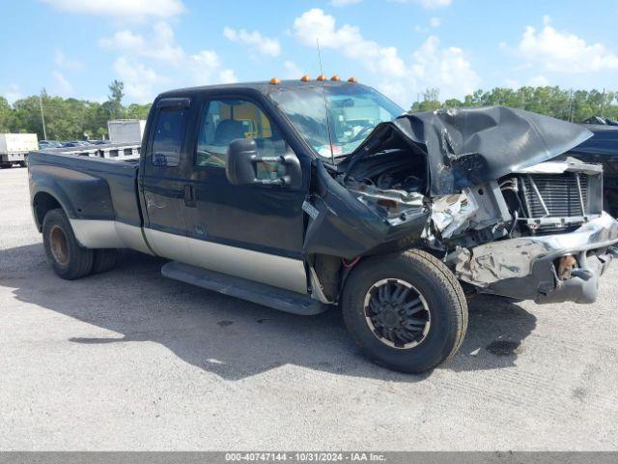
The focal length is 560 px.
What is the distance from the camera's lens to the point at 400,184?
387cm

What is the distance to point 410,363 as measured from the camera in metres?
3.75

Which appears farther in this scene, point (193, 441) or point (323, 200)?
point (323, 200)

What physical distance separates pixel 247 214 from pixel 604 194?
155 inches

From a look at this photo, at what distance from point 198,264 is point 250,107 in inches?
61.6

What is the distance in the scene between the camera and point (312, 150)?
4.13 meters

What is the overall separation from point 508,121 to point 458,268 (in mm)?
1113

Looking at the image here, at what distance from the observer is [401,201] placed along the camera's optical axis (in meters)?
3.52

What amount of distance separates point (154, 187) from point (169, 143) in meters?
0.44

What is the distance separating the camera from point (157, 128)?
525 centimetres

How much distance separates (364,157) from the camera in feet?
12.8

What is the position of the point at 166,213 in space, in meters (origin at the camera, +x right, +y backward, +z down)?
(-1.32, -5.17, -0.18)

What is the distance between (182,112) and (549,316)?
12.0ft

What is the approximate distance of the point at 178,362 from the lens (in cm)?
415

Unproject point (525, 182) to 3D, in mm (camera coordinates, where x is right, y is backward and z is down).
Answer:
(1481, -3799, -340)

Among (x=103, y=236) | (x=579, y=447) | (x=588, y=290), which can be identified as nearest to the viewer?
(x=579, y=447)

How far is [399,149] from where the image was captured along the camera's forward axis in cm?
398

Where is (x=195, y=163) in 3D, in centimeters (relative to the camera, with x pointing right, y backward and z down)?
(-98, -482, -59)

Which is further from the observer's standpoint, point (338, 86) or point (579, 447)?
point (338, 86)

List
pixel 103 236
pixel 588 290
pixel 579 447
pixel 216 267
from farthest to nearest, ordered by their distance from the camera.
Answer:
pixel 103 236 > pixel 216 267 > pixel 588 290 > pixel 579 447

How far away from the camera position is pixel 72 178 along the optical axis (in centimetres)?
606

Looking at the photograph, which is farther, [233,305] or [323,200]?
[233,305]

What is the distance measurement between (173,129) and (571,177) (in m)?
3.35
